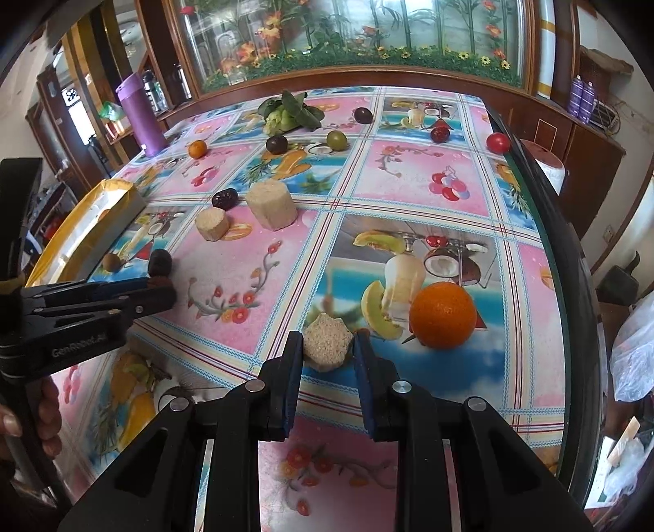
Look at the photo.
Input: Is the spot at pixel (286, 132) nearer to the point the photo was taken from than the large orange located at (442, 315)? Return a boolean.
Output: false
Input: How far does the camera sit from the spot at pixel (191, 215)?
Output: 23.5 cm
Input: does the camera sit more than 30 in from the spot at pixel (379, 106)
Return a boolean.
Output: false
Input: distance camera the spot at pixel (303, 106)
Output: 33.1 cm
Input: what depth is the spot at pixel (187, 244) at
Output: 20.9 cm
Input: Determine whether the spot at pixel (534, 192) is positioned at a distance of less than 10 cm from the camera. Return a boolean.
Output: false
